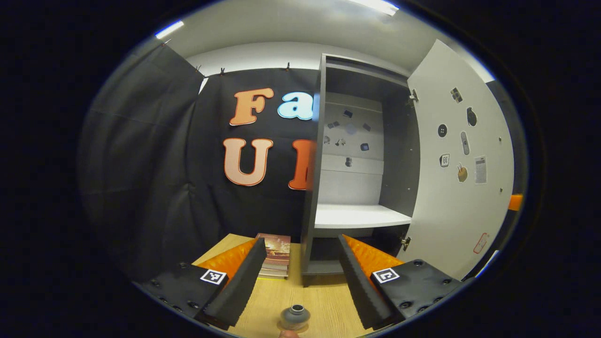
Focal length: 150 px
- closer one? the spot at x=265, y=61 / the cabinet at x=357, y=155
- The cabinet at x=357, y=155
- How far away does the spot at x=197, y=165 sit from the point where this was shot in mm? A rough figure will do. Say it as you would aloud.
- Eight hundred thirty-five millimetres
- How far into the scene is the spot at x=334, y=80, counting from the camera in mm? A rough figure will do. Say it as you would aloud.
- Five hundred twelve millimetres
- How far from the camera would you say the spot at x=297, y=236 is in mm? A rough figure will do. Say it as you would aloud.
- Eight hundred fifty-two millimetres
- depth of the spot at x=414, y=232
(Unit: mm) A rough figure will do. Say it as you would aloud.
- Three hundred fifty-seven millimetres
